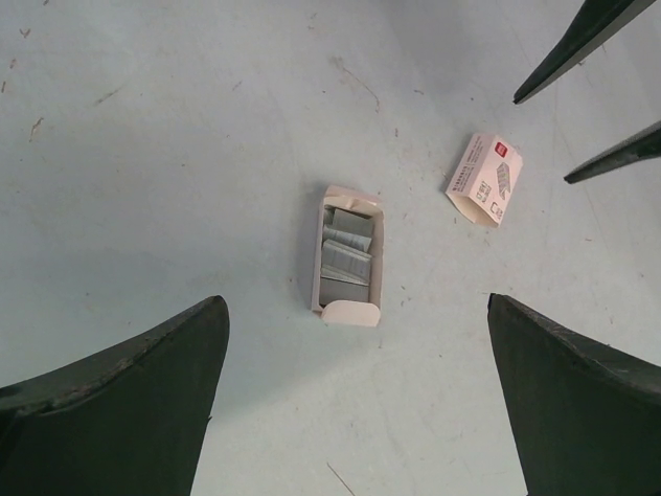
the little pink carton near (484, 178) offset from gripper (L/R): 75 millimetres right
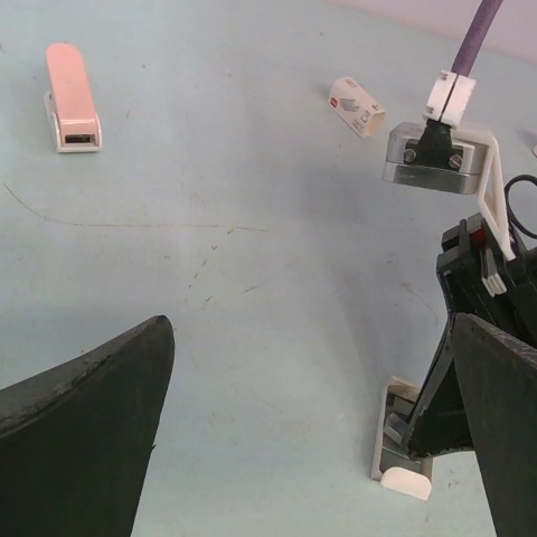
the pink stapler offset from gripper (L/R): 155 millimetres left
